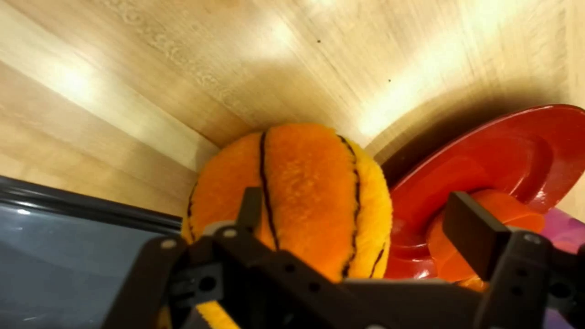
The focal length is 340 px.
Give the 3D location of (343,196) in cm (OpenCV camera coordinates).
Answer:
(2.5, 1.6, 16.9)

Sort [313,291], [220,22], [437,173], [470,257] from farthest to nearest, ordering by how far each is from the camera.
[437,173]
[220,22]
[470,257]
[313,291]

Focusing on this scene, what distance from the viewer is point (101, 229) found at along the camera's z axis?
23.6 cm

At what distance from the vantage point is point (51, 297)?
0.263m

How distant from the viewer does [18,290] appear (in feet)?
0.814

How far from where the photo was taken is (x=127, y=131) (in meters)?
0.198

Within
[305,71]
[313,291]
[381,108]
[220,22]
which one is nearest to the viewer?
[313,291]

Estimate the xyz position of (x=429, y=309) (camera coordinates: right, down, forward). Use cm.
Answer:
(3.5, 3.7, 8.5)

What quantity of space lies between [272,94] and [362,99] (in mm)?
65

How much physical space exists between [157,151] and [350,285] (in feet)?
0.534

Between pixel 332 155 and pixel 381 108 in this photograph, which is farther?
pixel 381 108

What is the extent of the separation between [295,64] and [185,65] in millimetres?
63

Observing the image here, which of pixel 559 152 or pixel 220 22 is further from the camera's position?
pixel 559 152

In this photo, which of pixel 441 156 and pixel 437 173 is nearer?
pixel 441 156

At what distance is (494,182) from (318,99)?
0.236 m

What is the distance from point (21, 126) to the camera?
17.9 cm

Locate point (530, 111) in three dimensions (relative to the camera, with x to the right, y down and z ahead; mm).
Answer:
(185, -41, 260)

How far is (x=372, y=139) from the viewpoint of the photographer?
261 millimetres

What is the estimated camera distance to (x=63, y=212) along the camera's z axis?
21.8cm

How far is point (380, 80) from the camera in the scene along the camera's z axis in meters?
0.226

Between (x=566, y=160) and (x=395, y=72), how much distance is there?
0.234 meters

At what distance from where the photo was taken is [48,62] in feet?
0.532

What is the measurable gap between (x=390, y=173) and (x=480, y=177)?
105mm
